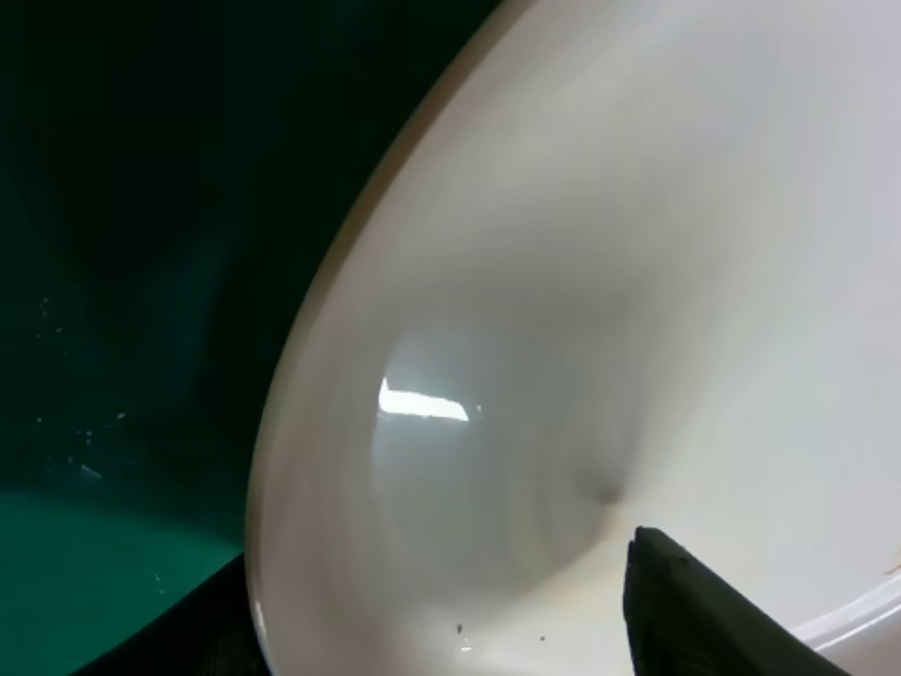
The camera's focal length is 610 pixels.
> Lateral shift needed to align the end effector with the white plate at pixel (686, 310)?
right 0.033 m
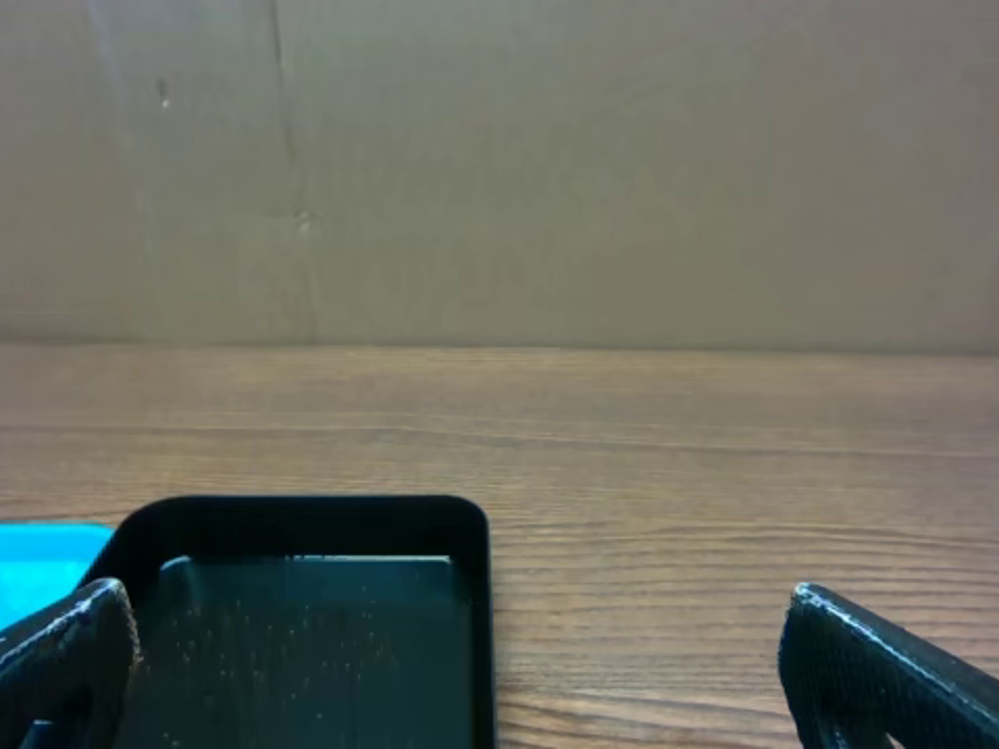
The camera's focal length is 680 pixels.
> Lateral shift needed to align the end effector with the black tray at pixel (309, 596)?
left 0.075 m
